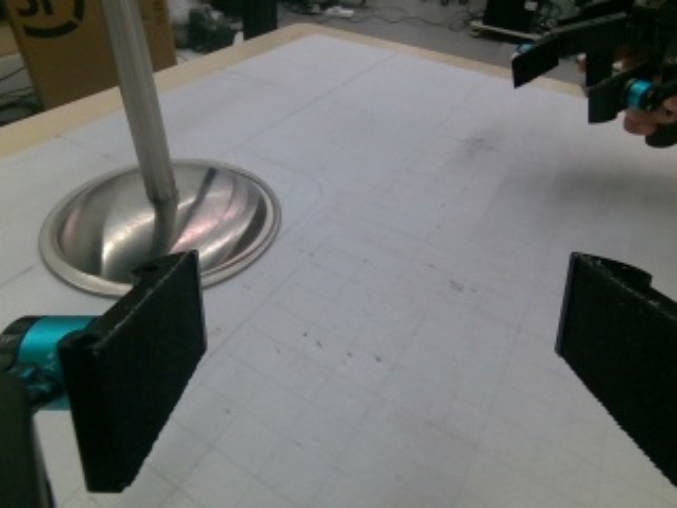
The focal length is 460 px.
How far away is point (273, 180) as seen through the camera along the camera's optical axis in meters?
0.346

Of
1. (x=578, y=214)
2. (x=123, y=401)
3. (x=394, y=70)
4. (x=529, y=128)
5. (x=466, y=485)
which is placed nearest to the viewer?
(x=123, y=401)

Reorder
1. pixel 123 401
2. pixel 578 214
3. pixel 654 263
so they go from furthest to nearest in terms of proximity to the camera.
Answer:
pixel 578 214 > pixel 654 263 > pixel 123 401

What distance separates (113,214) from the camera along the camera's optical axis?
28.6cm

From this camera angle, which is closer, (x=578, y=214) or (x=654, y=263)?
(x=654, y=263)

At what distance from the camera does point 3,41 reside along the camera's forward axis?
2103mm

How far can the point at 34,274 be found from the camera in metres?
0.253

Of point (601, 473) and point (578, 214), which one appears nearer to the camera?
point (601, 473)

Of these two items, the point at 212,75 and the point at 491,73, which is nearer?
the point at 212,75

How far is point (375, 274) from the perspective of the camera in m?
0.274

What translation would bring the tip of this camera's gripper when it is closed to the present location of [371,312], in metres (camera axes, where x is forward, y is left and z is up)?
(0.139, -0.008, -0.025)

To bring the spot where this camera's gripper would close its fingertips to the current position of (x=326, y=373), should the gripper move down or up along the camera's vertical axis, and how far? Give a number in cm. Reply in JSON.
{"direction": "down", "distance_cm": 5.1}

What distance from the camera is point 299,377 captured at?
21.5 centimetres

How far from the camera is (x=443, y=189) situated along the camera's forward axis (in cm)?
35.5

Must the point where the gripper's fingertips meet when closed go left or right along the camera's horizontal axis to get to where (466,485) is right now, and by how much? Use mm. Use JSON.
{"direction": "right", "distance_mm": 41}

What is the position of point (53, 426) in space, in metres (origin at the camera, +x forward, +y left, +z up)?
(0.188, 0.118, -0.072)

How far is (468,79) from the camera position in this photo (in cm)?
54.5

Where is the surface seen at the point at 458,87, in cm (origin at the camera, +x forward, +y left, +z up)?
(52.2, -13.6, 19.0)

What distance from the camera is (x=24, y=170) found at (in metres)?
0.332

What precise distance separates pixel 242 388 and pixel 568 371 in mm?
160

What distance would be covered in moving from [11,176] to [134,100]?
0.153 metres

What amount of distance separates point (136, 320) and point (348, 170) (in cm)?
30.5

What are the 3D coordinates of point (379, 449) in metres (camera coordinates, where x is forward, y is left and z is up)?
(0.191, -0.017, -0.082)

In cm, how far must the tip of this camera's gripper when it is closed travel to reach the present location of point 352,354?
12.4

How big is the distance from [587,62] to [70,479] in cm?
40.4

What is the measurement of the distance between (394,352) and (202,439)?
3.88 inches

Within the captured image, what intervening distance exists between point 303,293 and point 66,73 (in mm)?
1805
